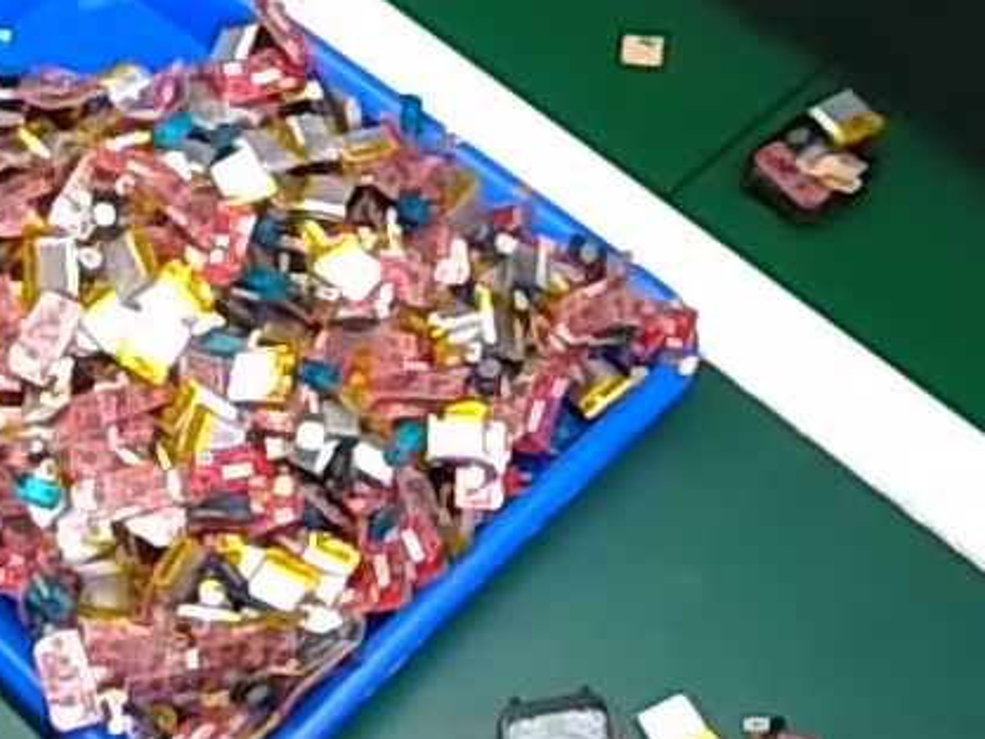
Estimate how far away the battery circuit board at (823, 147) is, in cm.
56.6
